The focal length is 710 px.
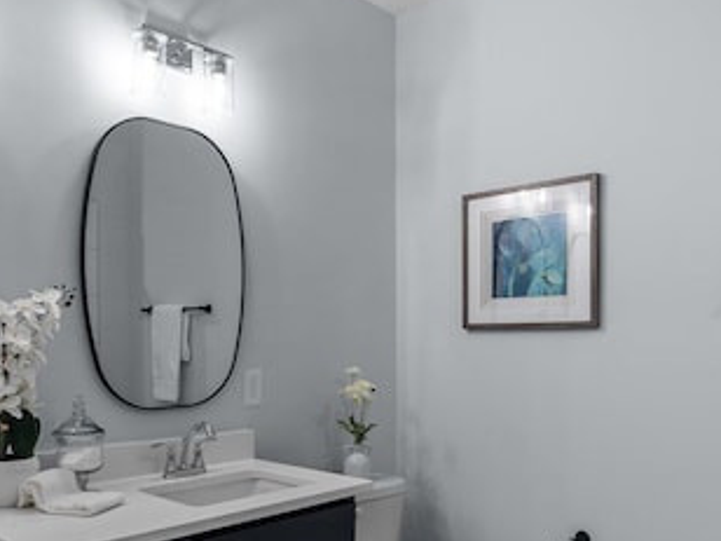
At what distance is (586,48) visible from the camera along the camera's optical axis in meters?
2.69

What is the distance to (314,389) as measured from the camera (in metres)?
2.72

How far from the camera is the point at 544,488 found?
2620 mm

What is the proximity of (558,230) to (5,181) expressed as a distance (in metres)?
1.84

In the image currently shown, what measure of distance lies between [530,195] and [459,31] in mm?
767

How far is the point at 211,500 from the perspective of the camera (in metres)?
2.12

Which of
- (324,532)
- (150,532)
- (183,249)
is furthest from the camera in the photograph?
(183,249)

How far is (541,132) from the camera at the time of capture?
277 centimetres

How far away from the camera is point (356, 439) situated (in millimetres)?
2644

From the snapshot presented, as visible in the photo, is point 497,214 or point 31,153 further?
point 497,214

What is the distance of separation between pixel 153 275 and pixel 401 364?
4.21 feet

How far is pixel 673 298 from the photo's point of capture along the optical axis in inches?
95.3

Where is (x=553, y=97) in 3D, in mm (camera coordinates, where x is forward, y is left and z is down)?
(2745, -695, -615)

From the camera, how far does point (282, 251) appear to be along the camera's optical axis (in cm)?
267

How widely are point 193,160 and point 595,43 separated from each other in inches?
57.6

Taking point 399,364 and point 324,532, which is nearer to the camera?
point 324,532

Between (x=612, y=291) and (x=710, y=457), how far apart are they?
0.63 m

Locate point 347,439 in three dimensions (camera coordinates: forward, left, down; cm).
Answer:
(284, 5, 69)

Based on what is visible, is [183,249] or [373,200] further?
[373,200]

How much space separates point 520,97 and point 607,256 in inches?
27.7

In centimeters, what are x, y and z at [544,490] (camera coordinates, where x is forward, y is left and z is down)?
(262, -68, 82)

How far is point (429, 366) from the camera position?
9.91ft

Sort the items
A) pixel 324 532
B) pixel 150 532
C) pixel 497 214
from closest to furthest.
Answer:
pixel 150 532 < pixel 324 532 < pixel 497 214
